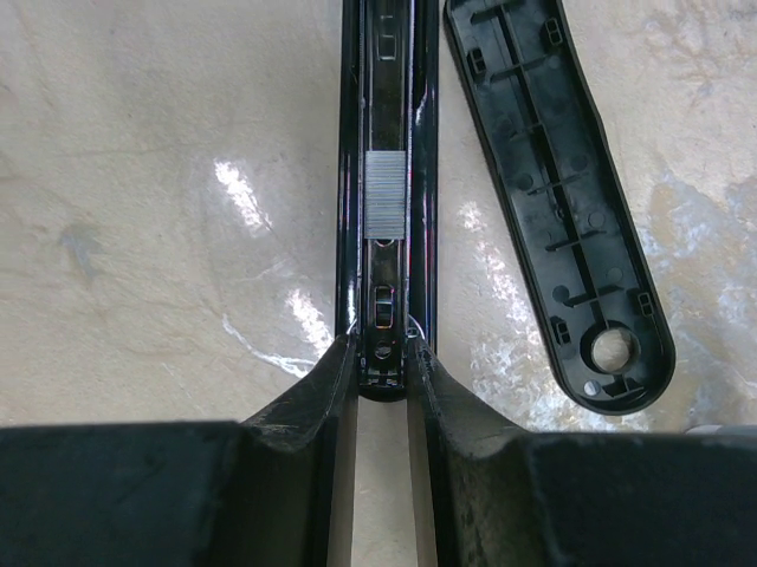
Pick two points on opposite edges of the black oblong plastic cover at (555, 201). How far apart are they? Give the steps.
Physical span ≈ 4.0 cm
Edges: (506, 217), (618, 181)
Apparent span = √((618 - 506)² + (217 - 181)²) = 118 px
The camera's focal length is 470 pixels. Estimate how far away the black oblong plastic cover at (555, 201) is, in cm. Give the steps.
Distance = focal length × physical span / apparent span = 470 × 4.0 / 118 = 15.9 cm
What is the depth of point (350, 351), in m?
0.127
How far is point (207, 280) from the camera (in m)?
0.171
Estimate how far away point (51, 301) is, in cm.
17.4
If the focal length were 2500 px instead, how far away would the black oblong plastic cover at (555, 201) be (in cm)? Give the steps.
Distance = focal length × physical span / apparent span = 2500 × 4.0 / 118 = 84.7 cm
